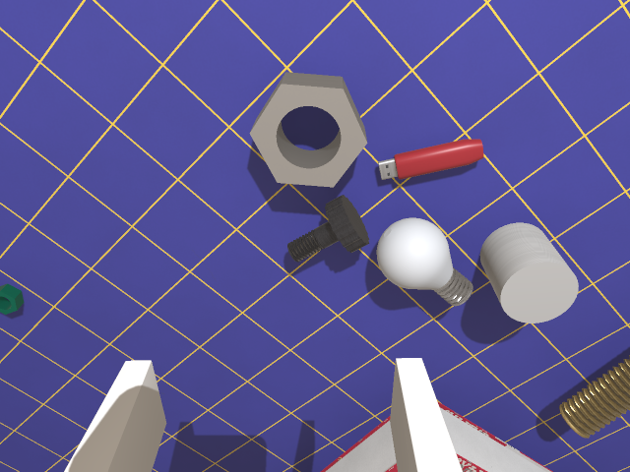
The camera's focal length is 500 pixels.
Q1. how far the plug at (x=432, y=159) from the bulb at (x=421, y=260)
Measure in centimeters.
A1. Best guess: 4.1 centimeters.

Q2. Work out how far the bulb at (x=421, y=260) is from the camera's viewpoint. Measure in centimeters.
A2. 20.2 centimeters, roughly.

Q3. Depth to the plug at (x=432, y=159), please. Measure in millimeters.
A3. 203 millimeters or so.

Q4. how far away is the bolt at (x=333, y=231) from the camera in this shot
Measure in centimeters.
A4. It's about 21.2 centimeters away.

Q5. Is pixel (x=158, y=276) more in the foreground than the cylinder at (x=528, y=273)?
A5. no

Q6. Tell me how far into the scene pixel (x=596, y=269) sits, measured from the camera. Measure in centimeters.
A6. It's 23.6 centimeters away.

